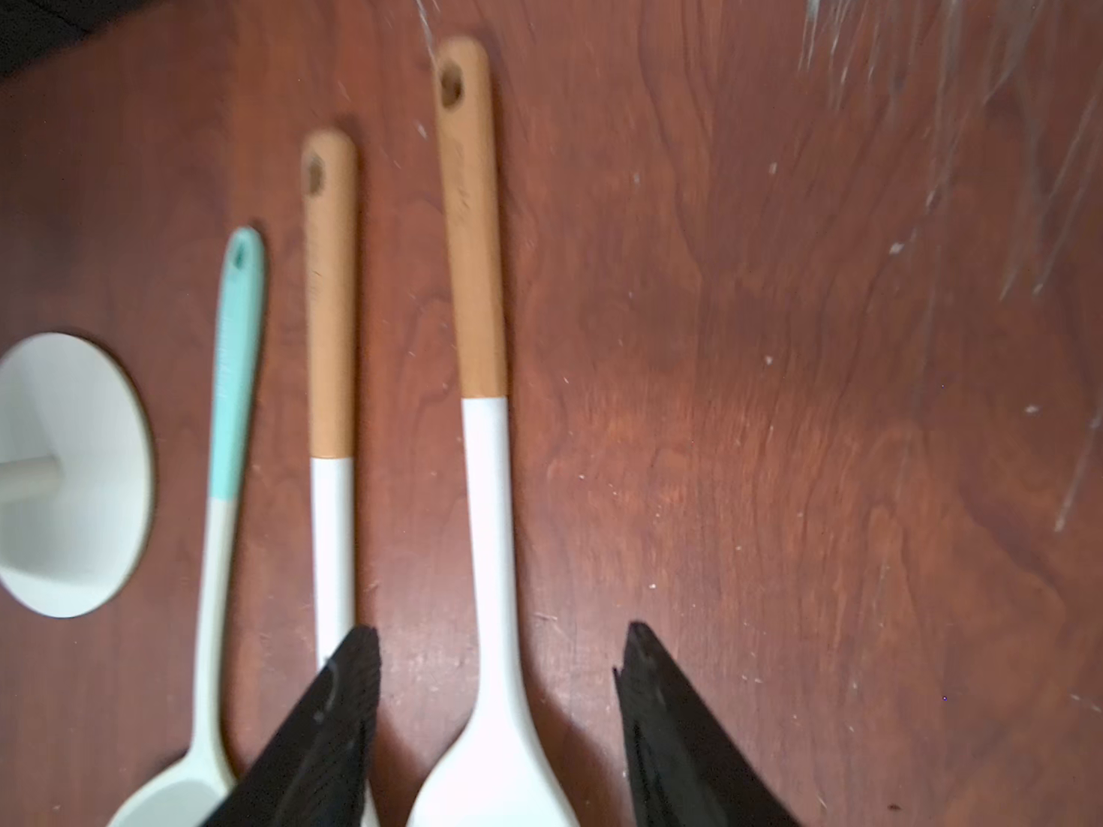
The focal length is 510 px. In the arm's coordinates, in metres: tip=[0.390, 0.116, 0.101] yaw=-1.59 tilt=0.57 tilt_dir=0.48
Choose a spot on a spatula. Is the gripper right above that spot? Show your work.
Spatula: at (489, 784)
Spot straight below the gripper: (578, 529)
Offset right in the picture ≈ -0.030 m
Offset up in the picture ≈ -0.087 m
Picture right, in the arm's axes = (cos(yaw), sin(yaw)) = (cos(-1.59), sin(-1.59)) = (-0.019, -1.000)
Picture up, in the arm's axes = (-sin(yaw), cos(yaw)) = (1.000, -0.019)
Move = offset right * picture right + offset up * picture up = -0.030 * (-0.019, -1.000) + (-0.087) * (1.000, -0.019) = (-0.086, 0.032) m
New position = tip + move = (0.390, 0.116) + (-0.086, 0.032) = (0.304, 0.148) m
Distance to move = sqrt((-0.086)^2 + 0.032^2) = 0.092 m
Lined up (within 0.02 m)? 0.092 >= 0.02, so no
